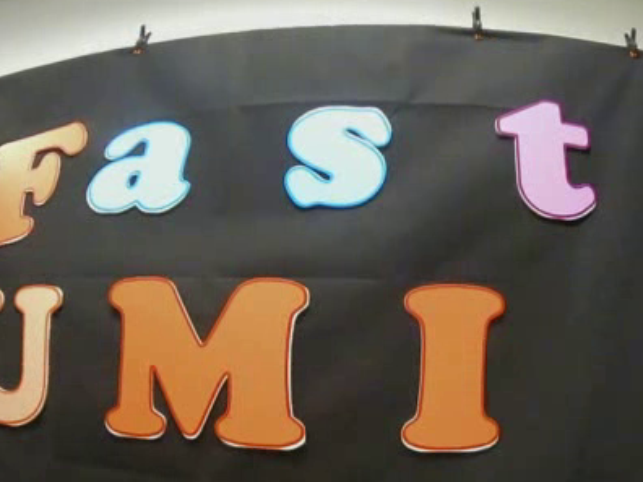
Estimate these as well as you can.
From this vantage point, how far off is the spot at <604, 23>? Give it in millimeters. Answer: 1504 mm
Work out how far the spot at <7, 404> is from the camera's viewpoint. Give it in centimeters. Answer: 86.4 cm
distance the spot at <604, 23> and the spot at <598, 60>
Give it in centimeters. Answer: 72.7 cm
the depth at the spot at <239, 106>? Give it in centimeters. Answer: 103.3 cm
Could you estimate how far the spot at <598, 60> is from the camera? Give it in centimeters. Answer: 102.1 cm
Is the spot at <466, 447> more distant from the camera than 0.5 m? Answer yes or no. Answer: Yes
